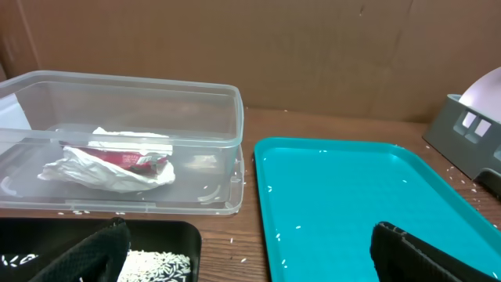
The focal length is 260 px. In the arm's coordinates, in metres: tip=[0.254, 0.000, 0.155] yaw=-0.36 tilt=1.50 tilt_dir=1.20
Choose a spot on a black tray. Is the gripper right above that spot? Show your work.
Black tray: pixel (30, 235)
Where the gripper would land: below the image
Offset right in the image ≈ -0.192 m
Offset up in the image ≈ 0.095 m
Image right, in the arm's axes = (cos(yaw), sin(yaw)) = (cos(-0.36), sin(-0.36)) = (0.936, -0.352)
Image up, in the arm's axes = (-sin(yaw), cos(yaw)) = (0.352, 0.936)
Move = offset right × image right + offset up × image up = -0.192 × (0.936, -0.352) + 0.095 × (0.352, 0.936) = (-0.146, 0.157) m
New position = tip + move = (0.254, 0.000) + (-0.146, 0.157) = (0.108, 0.157) m
Length of the move = √((-0.146)² + 0.157²) = 0.214 m
Lined up (within 0.02 m)? 0.214 ≥ 0.02, so no
